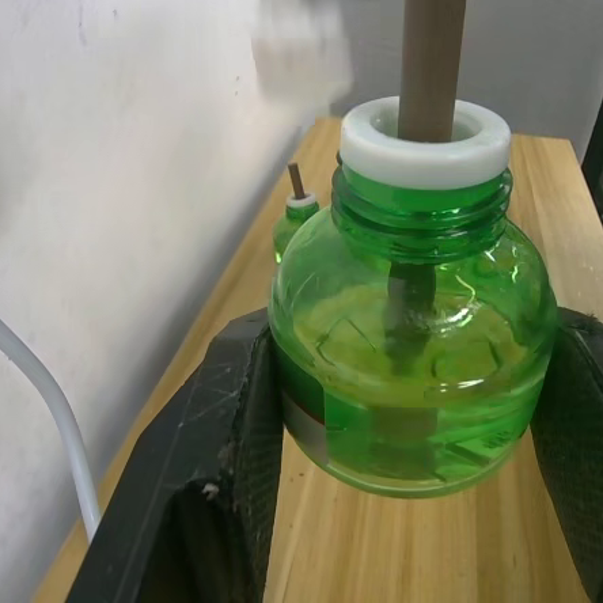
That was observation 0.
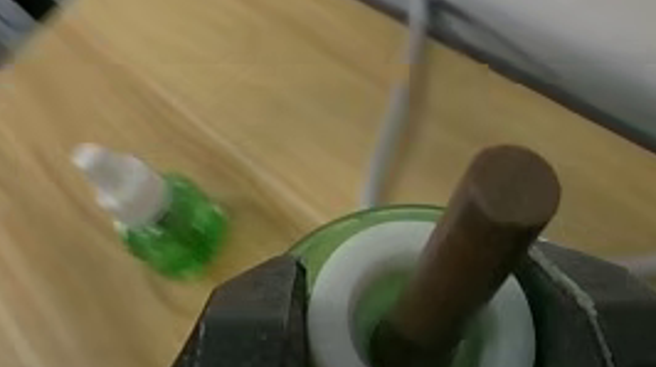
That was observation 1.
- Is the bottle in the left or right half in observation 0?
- right
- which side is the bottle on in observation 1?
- left
